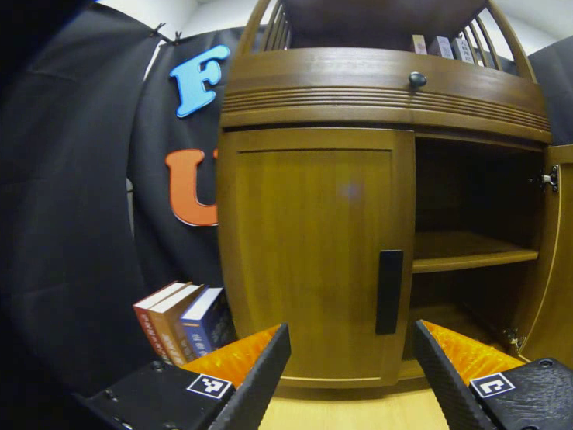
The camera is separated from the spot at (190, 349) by 42 centimetres.
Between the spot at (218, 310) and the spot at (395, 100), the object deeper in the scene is the spot at (218, 310).
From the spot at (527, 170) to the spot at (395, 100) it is 31 centimetres.
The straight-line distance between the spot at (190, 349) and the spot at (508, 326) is 68 centimetres.
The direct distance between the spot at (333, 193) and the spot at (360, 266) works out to 12 centimetres.
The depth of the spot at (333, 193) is 31 centimetres.
